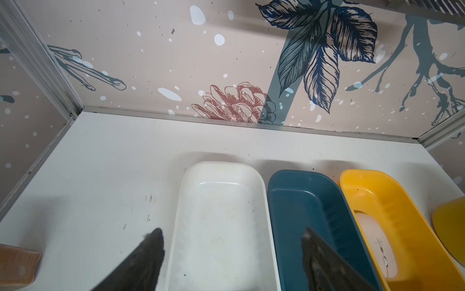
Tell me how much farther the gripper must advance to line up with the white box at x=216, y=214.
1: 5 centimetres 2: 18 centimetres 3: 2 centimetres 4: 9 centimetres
2
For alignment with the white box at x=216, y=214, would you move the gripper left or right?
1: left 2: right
1
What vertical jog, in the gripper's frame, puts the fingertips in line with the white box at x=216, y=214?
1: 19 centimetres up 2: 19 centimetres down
2
